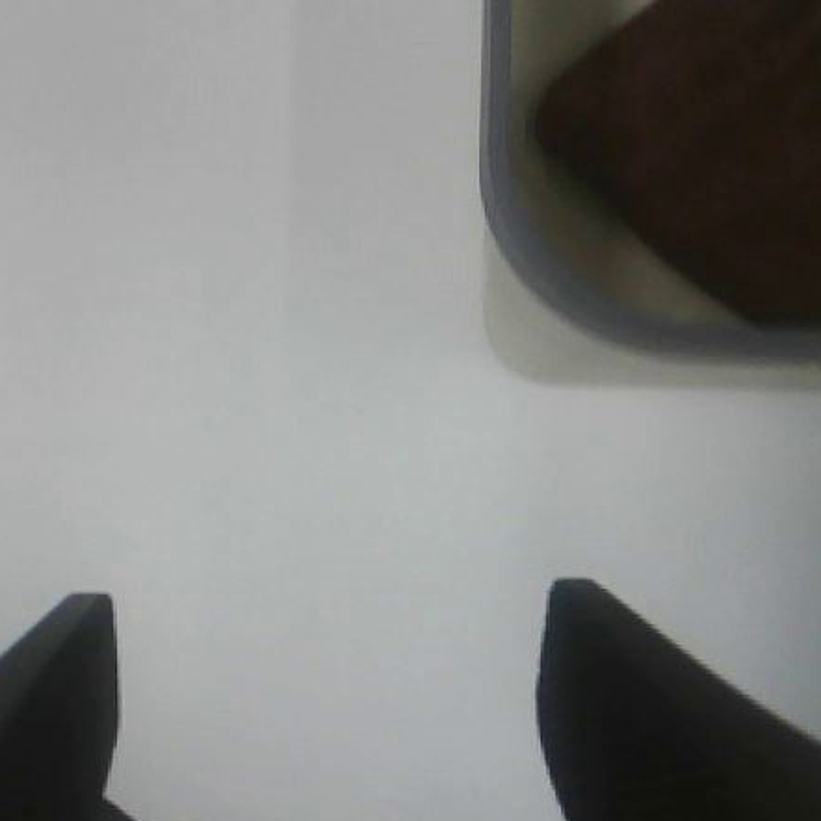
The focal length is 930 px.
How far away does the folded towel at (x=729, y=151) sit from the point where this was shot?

about 0.396 m

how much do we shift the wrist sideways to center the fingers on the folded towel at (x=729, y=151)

right: 0.179 m

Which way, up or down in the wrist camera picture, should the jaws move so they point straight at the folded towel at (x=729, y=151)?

up

